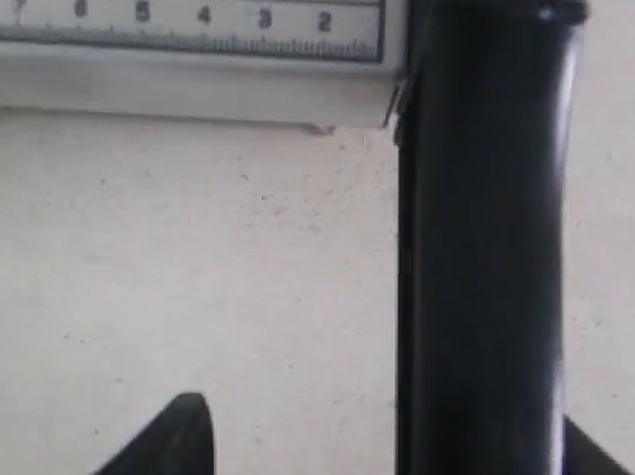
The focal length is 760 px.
depth from camera for pixel (x=476, y=73)
Answer in centimeters.

about 8.9 cm

Need to know the nearer one: pixel (x=497, y=85) or pixel (x=87, y=276).

pixel (x=497, y=85)

How far away from the viewer does pixel (x=101, y=423) sit, in centimeters?

about 16.5 cm

Let me know the depth of pixel (x=401, y=59). Answer in centimeters.

about 12.8 cm

Find the depth of pixel (x=121, y=429). Answer in centimeters.

about 16.4 cm

Estimate how far from the lens pixel (x=583, y=392) is. Answer in centimeters.

about 16.0 cm

If you measured straight from pixel (x=583, y=392) to pixel (x=476, y=73) with a ruler, what would you get, in centimeters?

about 9.6 cm

